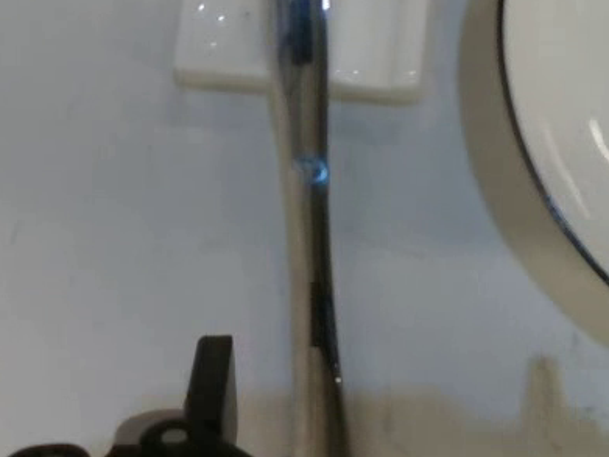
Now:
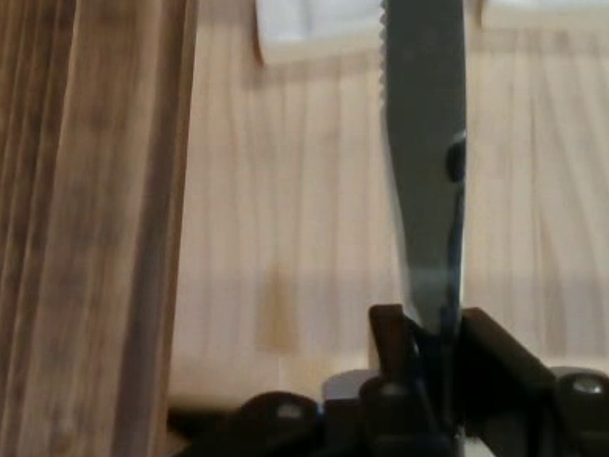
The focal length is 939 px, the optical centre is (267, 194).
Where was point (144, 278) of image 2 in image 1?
out of view
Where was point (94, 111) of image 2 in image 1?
out of view
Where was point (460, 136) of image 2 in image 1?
moved
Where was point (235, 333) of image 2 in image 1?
out of view
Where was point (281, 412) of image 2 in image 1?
on the gripper
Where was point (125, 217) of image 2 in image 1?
out of view
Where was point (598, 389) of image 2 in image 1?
on the gripper
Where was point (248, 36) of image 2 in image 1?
out of view
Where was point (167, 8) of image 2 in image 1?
out of view
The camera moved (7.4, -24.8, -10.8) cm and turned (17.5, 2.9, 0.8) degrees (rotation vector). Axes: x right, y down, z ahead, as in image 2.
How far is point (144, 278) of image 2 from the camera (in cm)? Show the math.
Same point in image 1: out of view, so can't triangulate
Depth by eye ≈ 34.8 cm
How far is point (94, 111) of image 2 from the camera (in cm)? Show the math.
Same point in image 1: out of view, so can't triangulate
Depth by eye ≈ 37.8 cm
